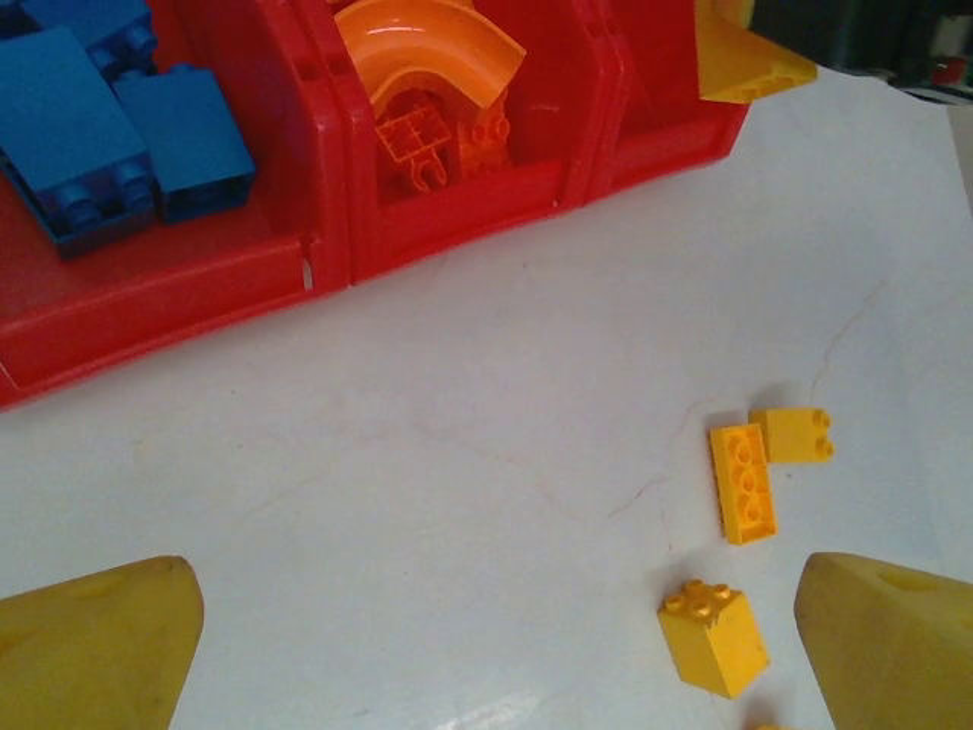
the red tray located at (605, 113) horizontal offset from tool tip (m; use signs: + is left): -0.047
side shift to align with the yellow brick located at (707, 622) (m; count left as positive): -0.100
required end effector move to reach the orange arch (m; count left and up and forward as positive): +0.023, +0.083, +0.194
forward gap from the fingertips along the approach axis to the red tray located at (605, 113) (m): 0.202
